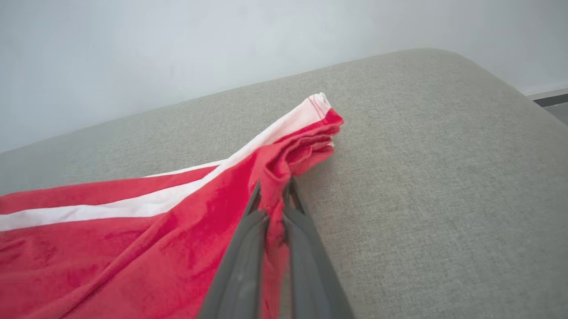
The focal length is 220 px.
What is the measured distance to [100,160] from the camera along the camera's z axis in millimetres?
270

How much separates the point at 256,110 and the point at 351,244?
7.67 inches

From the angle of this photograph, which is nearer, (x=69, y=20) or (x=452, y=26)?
(x=69, y=20)

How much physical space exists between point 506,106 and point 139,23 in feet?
1.827

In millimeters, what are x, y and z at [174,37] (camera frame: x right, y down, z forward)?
(-207, -229, 409)

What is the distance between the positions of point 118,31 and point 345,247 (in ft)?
1.700

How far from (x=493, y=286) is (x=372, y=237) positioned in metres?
0.073

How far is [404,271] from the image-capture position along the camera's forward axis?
13.7 centimetres

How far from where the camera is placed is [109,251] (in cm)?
16.3

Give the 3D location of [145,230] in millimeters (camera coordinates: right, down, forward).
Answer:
(-109, 57, 170)

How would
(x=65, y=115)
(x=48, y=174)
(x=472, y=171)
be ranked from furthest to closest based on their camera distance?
(x=65, y=115), (x=48, y=174), (x=472, y=171)

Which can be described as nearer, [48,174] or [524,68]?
[48,174]

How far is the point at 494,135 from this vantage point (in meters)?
0.194

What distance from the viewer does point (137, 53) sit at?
42.2 cm

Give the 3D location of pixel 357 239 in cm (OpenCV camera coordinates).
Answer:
(5.2, 5.8, 15.3)

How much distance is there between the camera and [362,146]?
0.206 metres

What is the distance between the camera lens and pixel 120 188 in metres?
0.201

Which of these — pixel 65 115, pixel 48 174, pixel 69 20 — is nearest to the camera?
pixel 48 174

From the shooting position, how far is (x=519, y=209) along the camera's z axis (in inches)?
5.83

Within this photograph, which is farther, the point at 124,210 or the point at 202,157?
the point at 202,157

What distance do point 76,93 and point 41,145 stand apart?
173mm

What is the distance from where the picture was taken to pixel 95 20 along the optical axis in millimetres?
374

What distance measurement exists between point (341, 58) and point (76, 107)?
0.615m
